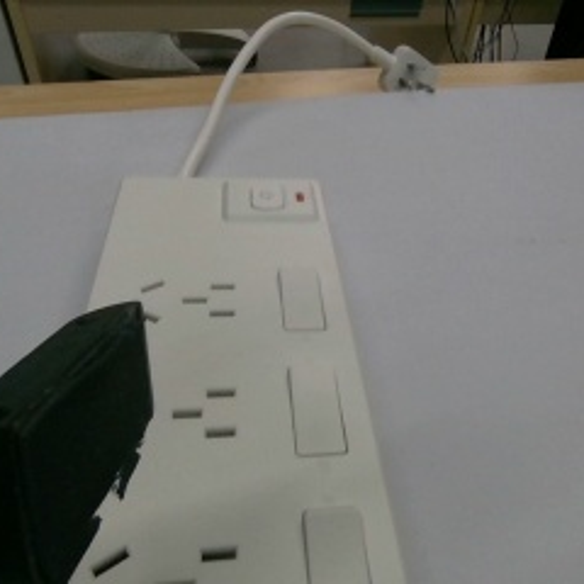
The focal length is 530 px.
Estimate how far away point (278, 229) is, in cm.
20.9
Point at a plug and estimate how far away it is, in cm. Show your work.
Pixel: (412, 74)
Opposite edges: (383, 69), (436, 69)
Size in the image = 436 - 383 = 53 px
Actual size ≈ 4.1 cm
Distance = focal length * actual size / size in the image = 530 * 4.1 / 53 = 41.0 cm
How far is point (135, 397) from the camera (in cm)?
8.6
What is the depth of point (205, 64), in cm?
201.4
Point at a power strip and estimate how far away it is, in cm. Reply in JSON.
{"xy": [254, 504], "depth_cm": 12.9}
